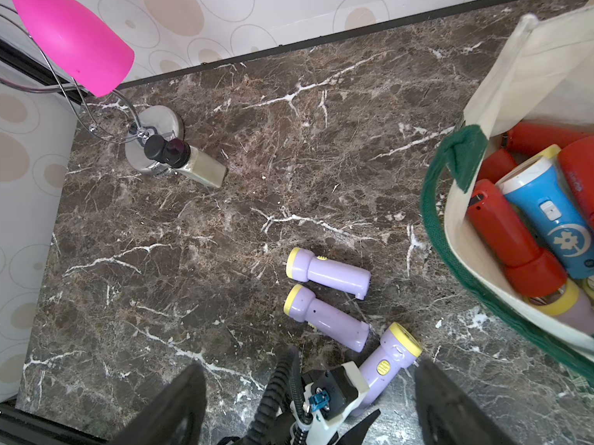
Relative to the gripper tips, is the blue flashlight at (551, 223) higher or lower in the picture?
Higher.

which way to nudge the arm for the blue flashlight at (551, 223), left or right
Right.

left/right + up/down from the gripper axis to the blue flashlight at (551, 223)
Right by 9.2in and down by 0.9in.

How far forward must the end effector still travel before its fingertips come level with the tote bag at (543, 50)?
About 5.9in.

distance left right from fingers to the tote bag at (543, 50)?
Right by 6.3in.

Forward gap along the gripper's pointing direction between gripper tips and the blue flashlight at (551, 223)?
About 6.7in.

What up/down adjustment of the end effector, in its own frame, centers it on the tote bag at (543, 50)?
Up by 4.4in.

